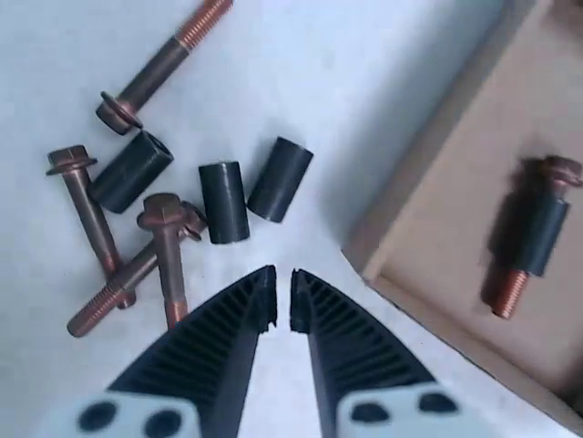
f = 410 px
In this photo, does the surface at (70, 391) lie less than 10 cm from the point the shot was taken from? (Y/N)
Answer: N
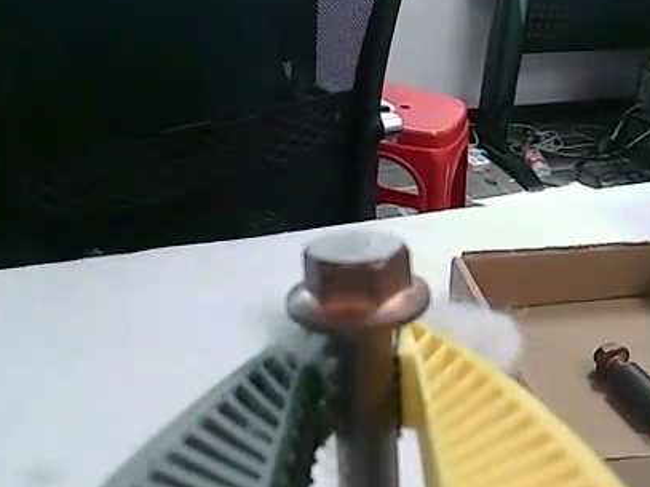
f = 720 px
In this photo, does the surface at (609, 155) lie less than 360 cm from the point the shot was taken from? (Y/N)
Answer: Y
